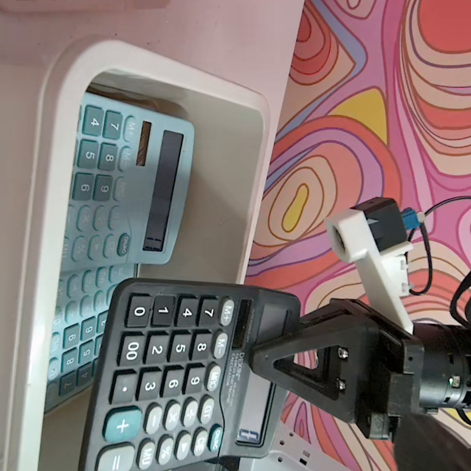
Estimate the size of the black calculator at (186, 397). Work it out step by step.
Physical size ≈ 12.4 cm
Opposite edges: (174, 467), (208, 283)
Size in pixels = √((208 − 174)² + (467 − 283)²) = 187 px
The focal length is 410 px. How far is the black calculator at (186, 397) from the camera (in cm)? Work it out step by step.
Depth = focal length × physical size ÷ size in pixels = 410 × 12.4 ÷ 187 = 27.2 cm
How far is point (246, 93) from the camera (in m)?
0.283
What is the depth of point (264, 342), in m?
0.309
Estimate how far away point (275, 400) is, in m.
0.319
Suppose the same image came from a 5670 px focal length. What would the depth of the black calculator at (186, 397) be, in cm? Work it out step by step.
Depth = focal length × physical size ÷ size in pixels = 5670 × 12.4 ÷ 187 = 376.0 cm
